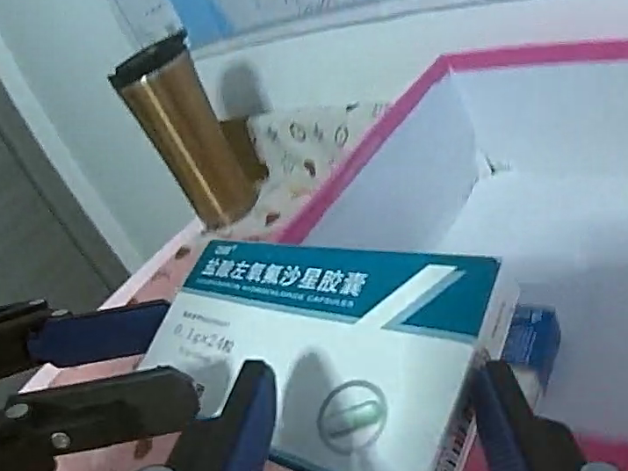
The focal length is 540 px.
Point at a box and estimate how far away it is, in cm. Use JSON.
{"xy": [371, 344], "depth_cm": 12.5}
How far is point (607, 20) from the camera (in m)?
0.308
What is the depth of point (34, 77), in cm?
107.2
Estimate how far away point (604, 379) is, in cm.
24.5
